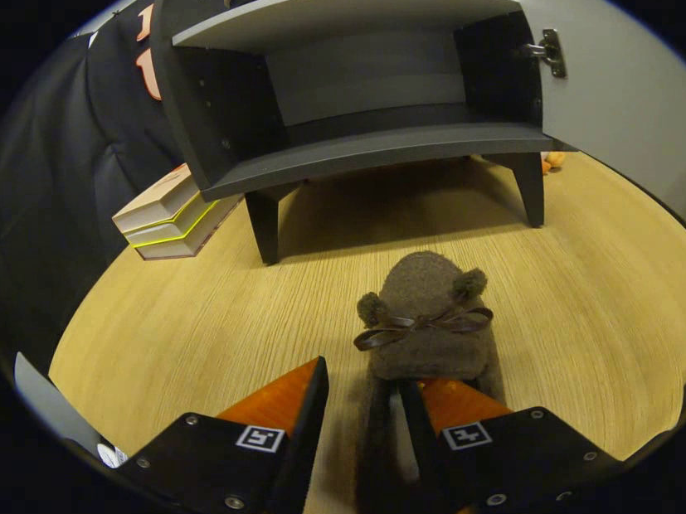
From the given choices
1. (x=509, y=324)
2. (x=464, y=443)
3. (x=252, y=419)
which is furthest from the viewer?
(x=509, y=324)

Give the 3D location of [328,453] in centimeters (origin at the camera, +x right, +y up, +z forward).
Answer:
(-1.2, -14.2, 12.8)

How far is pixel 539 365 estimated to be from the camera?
0.136 meters

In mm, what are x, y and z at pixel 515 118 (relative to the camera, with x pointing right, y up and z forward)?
(196, 184, 227)

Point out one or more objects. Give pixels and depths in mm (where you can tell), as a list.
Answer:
- open cabinet (357,75): 337 mm
- slipper (426,328)
- floor (597,307)

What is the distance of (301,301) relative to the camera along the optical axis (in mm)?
240

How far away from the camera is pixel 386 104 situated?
0.378 m

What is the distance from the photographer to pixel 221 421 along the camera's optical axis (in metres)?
0.074

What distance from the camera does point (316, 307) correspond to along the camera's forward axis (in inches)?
9.09

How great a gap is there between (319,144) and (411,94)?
25.3 cm

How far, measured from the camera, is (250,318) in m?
0.236

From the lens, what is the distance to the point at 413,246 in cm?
26.6

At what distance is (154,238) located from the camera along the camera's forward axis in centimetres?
34.0

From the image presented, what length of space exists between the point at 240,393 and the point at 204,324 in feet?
0.322

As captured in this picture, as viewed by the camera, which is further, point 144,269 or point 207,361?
point 144,269

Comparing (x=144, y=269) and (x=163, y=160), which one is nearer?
(x=144, y=269)

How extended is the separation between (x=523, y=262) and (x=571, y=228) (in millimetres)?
101

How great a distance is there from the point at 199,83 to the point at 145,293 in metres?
0.311
